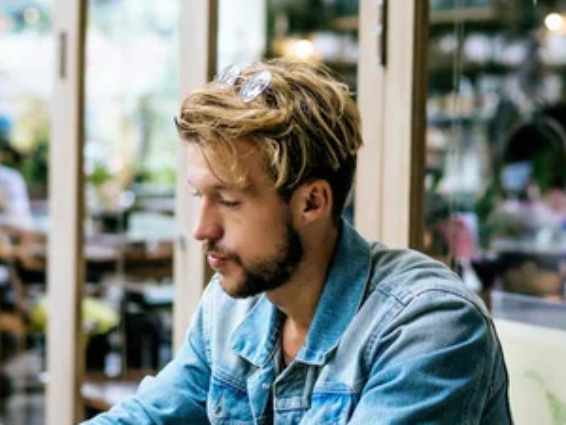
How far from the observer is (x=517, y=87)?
777cm

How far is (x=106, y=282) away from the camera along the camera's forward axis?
4.32 meters

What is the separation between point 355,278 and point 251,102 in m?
0.26

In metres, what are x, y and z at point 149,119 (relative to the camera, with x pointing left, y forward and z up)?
(0.41, 4.63, 0.28)

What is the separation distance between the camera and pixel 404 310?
5.89 feet

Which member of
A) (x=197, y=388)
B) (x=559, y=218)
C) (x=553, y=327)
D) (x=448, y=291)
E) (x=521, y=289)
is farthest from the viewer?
(x=559, y=218)

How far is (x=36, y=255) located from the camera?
15.0ft

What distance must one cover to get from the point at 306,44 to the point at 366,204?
5.59 meters

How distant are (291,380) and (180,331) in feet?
5.82

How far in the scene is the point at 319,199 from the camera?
1.90m

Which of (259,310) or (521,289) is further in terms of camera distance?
(521,289)

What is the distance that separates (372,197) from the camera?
292 centimetres

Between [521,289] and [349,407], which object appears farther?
[521,289]

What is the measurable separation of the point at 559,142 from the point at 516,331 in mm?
4895

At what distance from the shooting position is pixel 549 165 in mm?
7536

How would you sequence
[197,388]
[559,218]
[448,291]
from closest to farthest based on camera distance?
1. [448,291]
2. [197,388]
3. [559,218]

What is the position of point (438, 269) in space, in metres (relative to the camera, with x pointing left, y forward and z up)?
(-0.19, 1.88, -0.07)

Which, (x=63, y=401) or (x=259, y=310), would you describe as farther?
(x=63, y=401)

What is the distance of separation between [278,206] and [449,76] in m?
3.06

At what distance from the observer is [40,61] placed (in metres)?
4.49

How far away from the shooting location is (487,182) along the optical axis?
7242 mm

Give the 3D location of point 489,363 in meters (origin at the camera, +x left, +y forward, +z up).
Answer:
(-0.24, 1.79, -0.18)

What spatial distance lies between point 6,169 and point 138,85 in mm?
567
